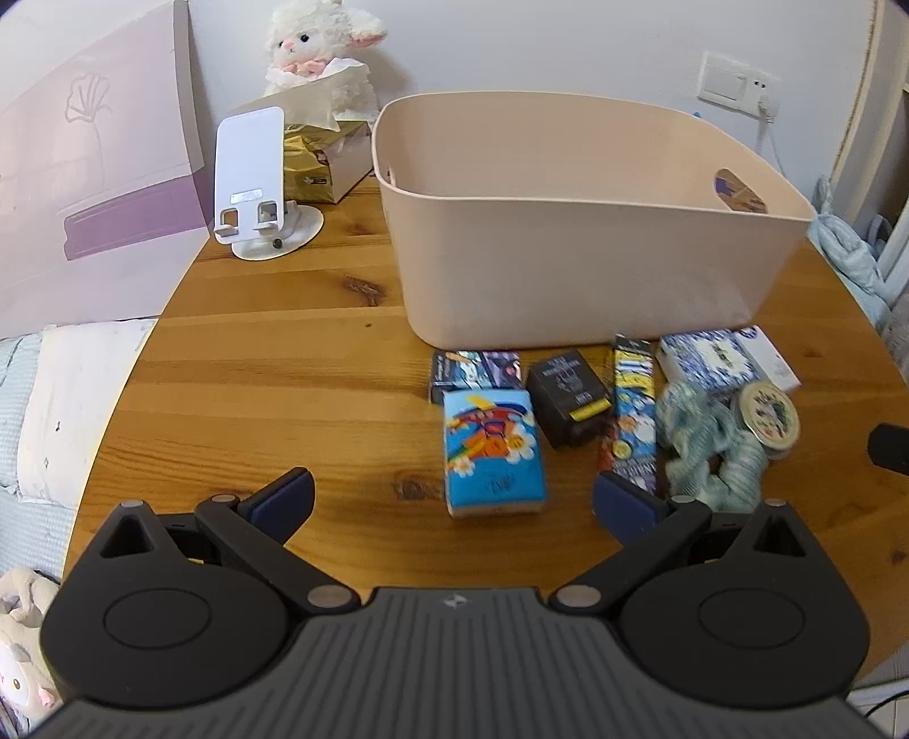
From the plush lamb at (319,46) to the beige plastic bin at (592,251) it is 437 millimeters.
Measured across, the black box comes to 41 millimeters.
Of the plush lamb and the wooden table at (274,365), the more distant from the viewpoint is the plush lamb.
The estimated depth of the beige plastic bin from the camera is 196 millimeters.
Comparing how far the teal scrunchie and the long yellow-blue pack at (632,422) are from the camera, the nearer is the teal scrunchie.
